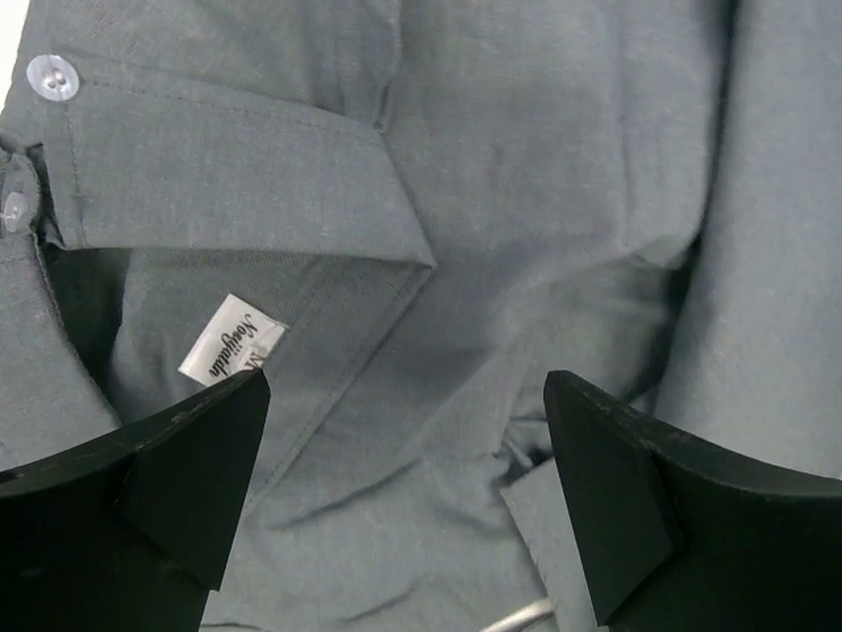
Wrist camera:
**Should the camera swing right or left to bring the pale button at (53, 78) toward the centre of the view?**
left

**Would taping a card over the left half of the image leave the pale button at (53, 78) mostly uncovered?**
no

